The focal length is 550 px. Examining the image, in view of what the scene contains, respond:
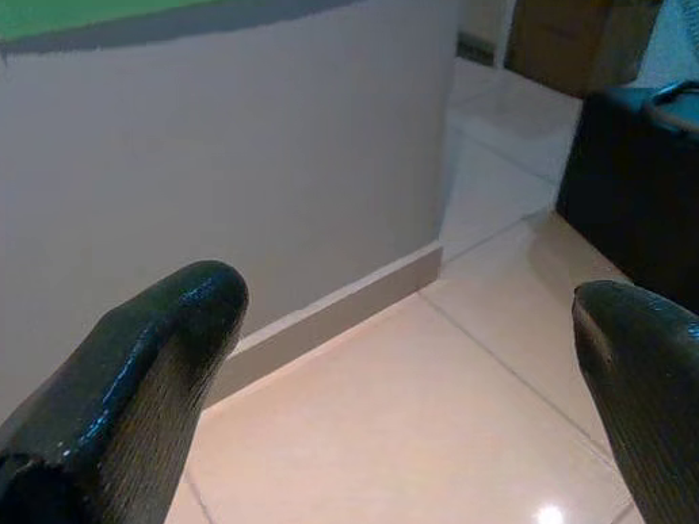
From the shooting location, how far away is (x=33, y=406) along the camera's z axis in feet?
0.209

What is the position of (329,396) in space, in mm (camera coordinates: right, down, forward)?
(-33, 227, 946)

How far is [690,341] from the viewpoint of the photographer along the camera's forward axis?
74 mm

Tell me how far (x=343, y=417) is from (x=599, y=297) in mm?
862

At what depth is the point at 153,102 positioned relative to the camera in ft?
1.950

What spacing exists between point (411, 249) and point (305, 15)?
52.1 centimetres

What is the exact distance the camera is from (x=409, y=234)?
3.358ft

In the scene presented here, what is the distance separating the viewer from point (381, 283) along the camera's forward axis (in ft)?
3.372

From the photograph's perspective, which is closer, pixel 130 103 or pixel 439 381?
pixel 130 103

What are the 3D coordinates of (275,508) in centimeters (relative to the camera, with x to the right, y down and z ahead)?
(-10.8, 36.3, 82.6)

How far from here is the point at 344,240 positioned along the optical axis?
0.925 metres

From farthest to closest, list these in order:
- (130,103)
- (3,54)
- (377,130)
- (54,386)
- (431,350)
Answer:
1. (431,350)
2. (377,130)
3. (130,103)
4. (3,54)
5. (54,386)

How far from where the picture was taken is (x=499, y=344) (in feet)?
3.320

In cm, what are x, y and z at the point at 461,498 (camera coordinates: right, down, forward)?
(16.5, 35.0, 82.3)

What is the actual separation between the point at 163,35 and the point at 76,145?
5.73 inches

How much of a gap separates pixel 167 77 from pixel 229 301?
56.0 cm

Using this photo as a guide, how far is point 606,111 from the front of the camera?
1.057 m

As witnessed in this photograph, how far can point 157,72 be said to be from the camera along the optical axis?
22.77 inches

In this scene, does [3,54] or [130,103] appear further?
[130,103]

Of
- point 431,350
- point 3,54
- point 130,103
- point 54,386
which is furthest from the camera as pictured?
point 431,350

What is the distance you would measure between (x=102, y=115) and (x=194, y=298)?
56.2cm

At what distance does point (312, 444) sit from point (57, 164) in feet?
1.834

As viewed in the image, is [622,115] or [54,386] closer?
[54,386]
